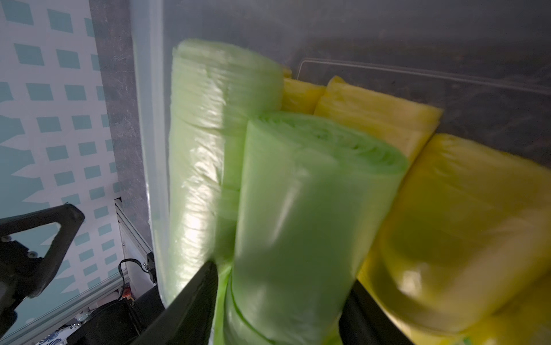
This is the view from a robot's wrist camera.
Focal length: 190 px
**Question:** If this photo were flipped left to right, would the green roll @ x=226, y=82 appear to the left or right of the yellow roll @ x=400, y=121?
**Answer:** right

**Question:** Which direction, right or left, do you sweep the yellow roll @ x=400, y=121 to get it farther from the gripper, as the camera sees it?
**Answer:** right

